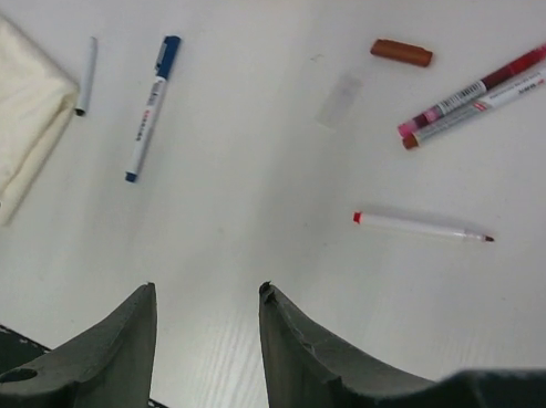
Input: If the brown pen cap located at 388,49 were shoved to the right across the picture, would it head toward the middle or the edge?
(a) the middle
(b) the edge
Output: (b)
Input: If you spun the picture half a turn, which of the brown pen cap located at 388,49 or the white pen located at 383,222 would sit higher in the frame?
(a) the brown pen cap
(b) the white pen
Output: (b)
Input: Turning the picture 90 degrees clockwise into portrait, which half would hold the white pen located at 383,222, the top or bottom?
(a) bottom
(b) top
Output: (a)
